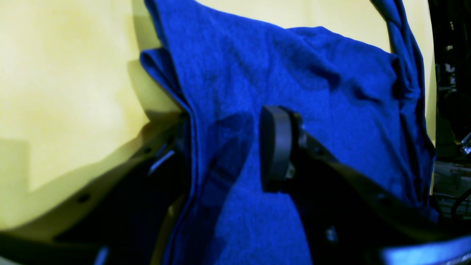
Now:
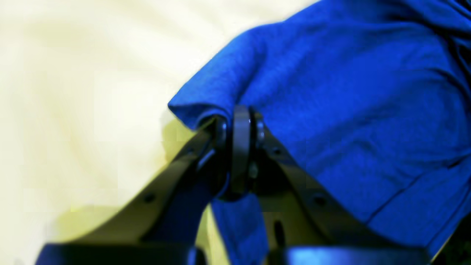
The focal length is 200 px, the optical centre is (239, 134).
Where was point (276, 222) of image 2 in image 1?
on the gripper
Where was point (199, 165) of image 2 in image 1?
on the gripper
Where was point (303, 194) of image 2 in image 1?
on the gripper
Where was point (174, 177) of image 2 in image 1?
on the gripper
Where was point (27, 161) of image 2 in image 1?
out of view
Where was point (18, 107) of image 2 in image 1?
out of view
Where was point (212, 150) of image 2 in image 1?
on the gripper
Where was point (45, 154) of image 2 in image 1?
out of view
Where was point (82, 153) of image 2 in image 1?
out of view
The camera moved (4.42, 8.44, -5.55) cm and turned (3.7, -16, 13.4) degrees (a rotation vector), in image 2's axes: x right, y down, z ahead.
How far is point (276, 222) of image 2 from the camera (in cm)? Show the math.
In image 1: it moves with the camera, so can't triangulate
Depth ≈ 8.1 cm
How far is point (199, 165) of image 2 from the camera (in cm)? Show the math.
In image 1: it moves with the camera, so can't triangulate
Depth ≈ 8.4 cm
